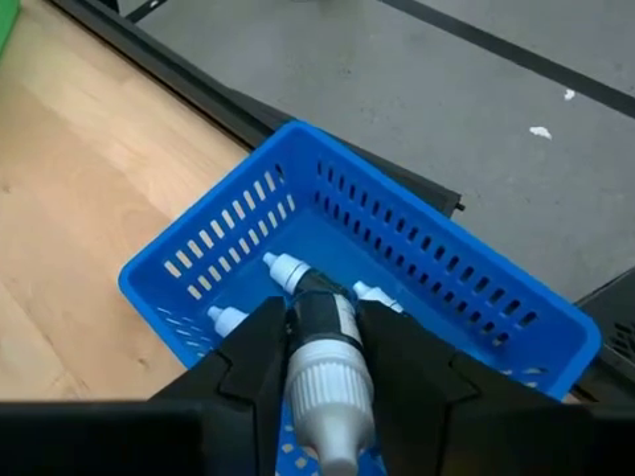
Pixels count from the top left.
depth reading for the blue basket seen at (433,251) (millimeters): 188
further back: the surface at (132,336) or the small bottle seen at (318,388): surface at (132,336)
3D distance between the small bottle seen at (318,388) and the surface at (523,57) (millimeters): 1581
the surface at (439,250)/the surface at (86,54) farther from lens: surface at (86,54)
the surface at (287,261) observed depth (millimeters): 217
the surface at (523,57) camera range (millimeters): 1393
